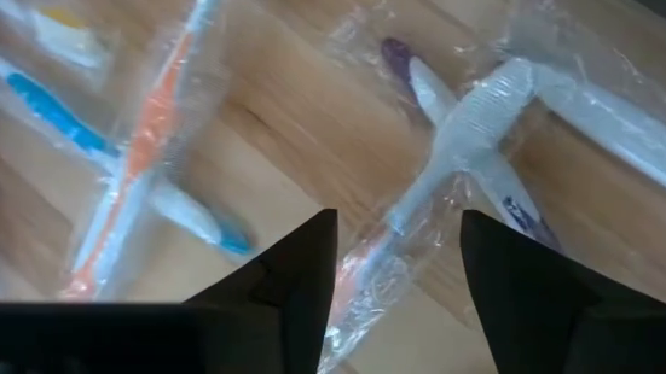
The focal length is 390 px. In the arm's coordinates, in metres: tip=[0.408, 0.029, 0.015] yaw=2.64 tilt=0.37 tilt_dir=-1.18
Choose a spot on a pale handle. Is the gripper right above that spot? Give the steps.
Pale handle: pixel (446, 163)
Where the gripper would land: (416, 203)
Error right in the picture ≈ 0.009 m
Error up in the picture ≈ 0.014 m
Picture right, in the arm's axes = (cos(yaw), sin(yaw)) = (cos(2.64), sin(2.64)) = (-0.877, 0.481)
Picture up, in the arm's axes = (-sin(yaw), cos(yaw)) = (-0.481, -0.877)
Move = error right × picture right + error up × picture up = 0.009 × (-0.877, 0.481) + 0.014 × (-0.481, -0.877) = (-0.015, -0.008) m
Goal = tip + move = (0.408, 0.029) + (-0.015, -0.008) = (0.393, 0.021) m
Length of the move = √((-0.015)² + (-0.008)²) = 0.017 m
Lined up (within 0.02 m)? 0.017 < 0.02, so yes
